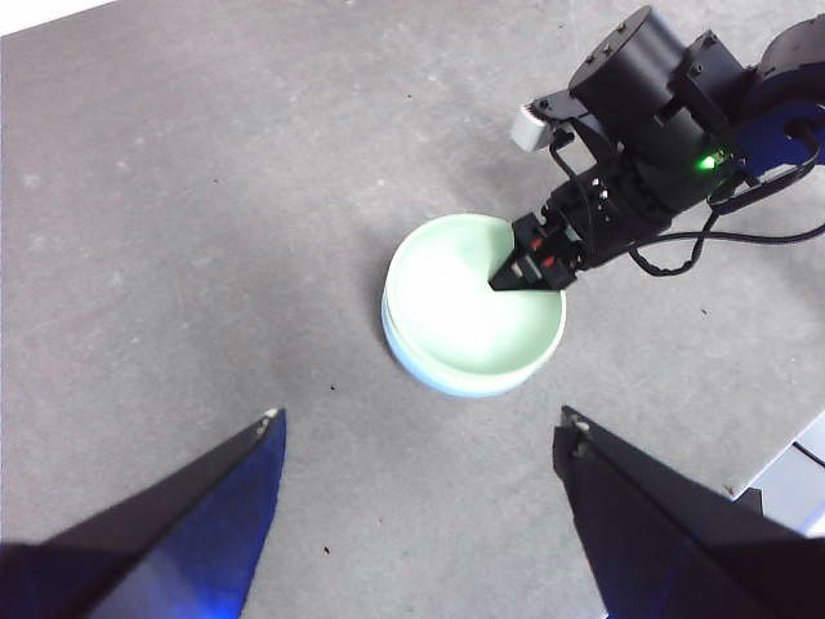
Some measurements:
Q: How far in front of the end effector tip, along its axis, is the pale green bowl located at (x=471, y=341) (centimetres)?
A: 31.4 cm or so.
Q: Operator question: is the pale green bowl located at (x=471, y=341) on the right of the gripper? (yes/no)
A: Yes
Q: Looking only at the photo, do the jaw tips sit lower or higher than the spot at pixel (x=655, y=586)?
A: The jaw tips are higher in the photo.
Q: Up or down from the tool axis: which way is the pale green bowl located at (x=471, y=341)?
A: Move the gripper down.
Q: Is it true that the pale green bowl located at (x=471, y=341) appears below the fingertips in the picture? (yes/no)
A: No.
